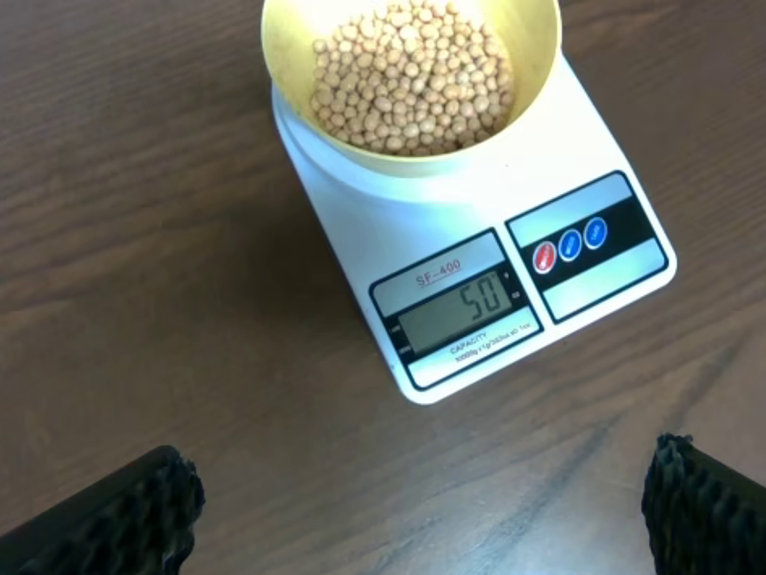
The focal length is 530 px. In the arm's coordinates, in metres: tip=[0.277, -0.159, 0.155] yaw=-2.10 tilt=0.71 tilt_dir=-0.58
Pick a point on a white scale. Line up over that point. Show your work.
White scale: at (483, 274)
Spot straight below the gripper: (409, 448)
Error right in the picture ≈ 0.034 m
Error up in the picture ≈ 0.081 m
Picture right, in the arm's axes = (cos(yaw), sin(yaw)) = (cos(-2.10), sin(-2.10)) = (-0.505, -0.863)
Picture up, in the arm's axes = (-sin(yaw), cos(yaw)) = (0.863, -0.505)
Move = error right × picture right + error up × picture up = 0.034 × (-0.505, -0.863) + 0.081 × (0.863, -0.505) = (0.053, -0.070) m
New position = tip + move = (0.277, -0.159) + (0.053, -0.070) = (0.330, -0.229) m
Distance to move = √(0.053² + (-0.070)²) = 0.088 m
Lined up before moving (within 0.02 m)? 0.088 ≥ 0.02, so no
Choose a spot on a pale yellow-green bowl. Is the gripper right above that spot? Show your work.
Pale yellow-green bowl: at (289, 29)
Spot straight below the gripper: (409, 448)
Error right in the picture ≈ -0.053 m
Error up in the picture ≈ 0.168 m
Picture right, in the arm's axes = (cos(yaw), sin(yaw)) = (cos(-2.10), sin(-2.10)) = (-0.505, -0.863)
Picture up, in the arm's axes = (-sin(yaw), cos(yaw)) = (0.863, -0.505)
Move = error right × picture right + error up × picture up = -0.053 × (-0.505, -0.863) + 0.168 × (0.863, -0.505) = (0.172, -0.039) m
New position = tip + move = (0.277, -0.159) + (0.172, -0.039) = (0.449, -0.198) m
Distance to move = √(0.172² + (-0.039)²) = 0.176 m
Lined up (within 0.02 m)? 0.176 ≥ 0.02, so no
